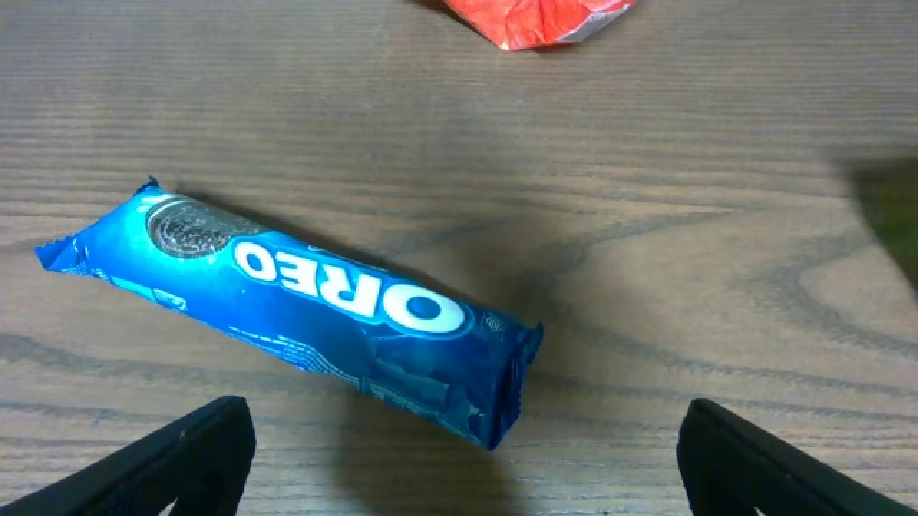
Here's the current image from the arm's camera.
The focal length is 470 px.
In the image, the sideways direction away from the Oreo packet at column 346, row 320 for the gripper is right.
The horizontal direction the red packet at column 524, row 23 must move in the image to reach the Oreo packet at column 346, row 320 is left.
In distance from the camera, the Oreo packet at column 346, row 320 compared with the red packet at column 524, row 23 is closer.
